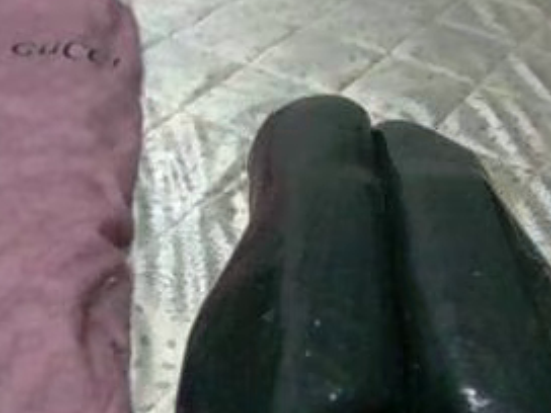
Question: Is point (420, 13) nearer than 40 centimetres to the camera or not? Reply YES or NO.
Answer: NO

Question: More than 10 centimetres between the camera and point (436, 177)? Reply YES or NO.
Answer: NO

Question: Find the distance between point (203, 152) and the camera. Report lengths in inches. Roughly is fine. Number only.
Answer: 27

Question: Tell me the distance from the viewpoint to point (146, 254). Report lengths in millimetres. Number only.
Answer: 597

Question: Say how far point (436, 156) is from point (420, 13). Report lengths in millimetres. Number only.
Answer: 827

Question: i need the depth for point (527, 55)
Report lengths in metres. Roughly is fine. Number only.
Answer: 0.81

